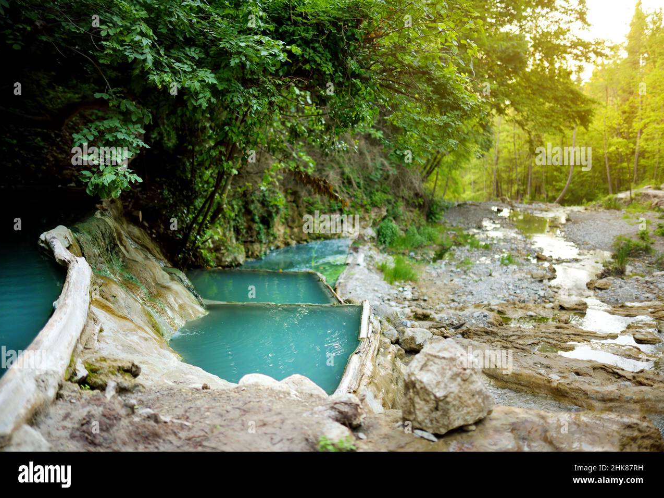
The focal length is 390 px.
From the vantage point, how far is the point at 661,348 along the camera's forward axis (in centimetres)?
707

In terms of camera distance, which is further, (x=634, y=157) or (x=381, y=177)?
(x=634, y=157)

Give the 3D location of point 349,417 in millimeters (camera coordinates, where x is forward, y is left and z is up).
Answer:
(3080, -141, -1340)

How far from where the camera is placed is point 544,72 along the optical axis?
12406 mm

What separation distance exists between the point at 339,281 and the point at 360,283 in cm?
59

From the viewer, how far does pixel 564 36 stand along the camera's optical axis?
12.4m

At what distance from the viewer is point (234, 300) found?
8953 millimetres

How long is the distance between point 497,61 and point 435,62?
6.43m

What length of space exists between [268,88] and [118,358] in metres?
4.58

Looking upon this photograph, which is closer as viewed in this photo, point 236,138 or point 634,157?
point 236,138

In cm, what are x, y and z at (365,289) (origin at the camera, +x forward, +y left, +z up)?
(1050, -92, -110)

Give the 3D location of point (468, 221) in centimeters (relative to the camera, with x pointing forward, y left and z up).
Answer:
(2749, -967, 197)

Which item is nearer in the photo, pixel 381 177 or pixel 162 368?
pixel 162 368

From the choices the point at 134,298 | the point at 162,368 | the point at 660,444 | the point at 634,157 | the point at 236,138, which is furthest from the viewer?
the point at 634,157

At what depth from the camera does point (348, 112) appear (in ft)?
24.2

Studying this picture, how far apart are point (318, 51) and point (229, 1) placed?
1580 millimetres

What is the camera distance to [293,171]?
34.3ft

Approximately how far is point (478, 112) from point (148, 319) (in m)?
7.27

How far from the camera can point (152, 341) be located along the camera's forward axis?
4957 mm

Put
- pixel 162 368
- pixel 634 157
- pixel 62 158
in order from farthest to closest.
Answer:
pixel 634 157 → pixel 62 158 → pixel 162 368

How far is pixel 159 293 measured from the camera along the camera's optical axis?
6939 millimetres

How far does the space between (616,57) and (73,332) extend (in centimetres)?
3898

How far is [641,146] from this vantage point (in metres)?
29.4
